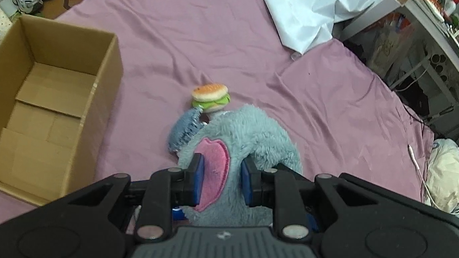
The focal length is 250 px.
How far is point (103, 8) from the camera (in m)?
0.384
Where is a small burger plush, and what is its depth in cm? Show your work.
Pixel: (212, 98)
Endpoints: (192, 102), (228, 93)
Span in the image = √((228 - 192)² + (102 - 93)²) = 37 px
Physical span ≈ 4.8 cm
Distance from the camera = focal length × physical span / span in the image = 250 × 4.8 / 37 = 32.4 cm
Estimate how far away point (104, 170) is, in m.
0.265
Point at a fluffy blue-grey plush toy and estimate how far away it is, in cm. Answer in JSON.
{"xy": [246, 131], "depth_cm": 14.7}
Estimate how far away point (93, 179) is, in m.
0.238
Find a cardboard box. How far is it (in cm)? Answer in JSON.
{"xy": [34, 119], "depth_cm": 25.8}
